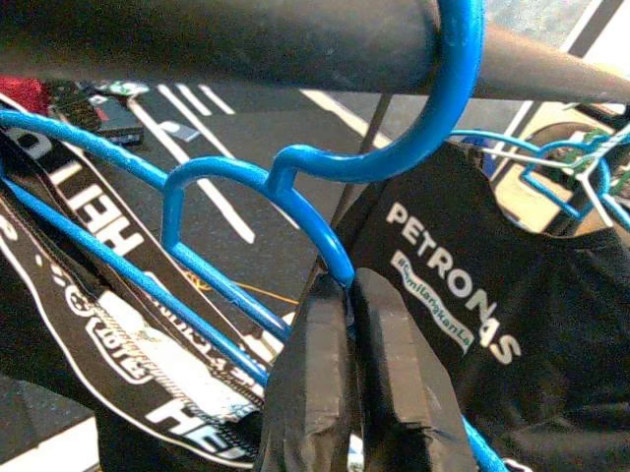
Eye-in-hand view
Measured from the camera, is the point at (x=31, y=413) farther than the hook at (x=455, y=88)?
yes

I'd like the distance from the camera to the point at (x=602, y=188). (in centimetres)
39.1 cm

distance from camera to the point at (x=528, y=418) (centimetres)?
45.2 cm

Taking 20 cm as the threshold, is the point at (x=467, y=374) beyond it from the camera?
yes

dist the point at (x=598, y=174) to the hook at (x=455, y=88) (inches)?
16.4 in

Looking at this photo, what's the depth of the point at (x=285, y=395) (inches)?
2.6 in

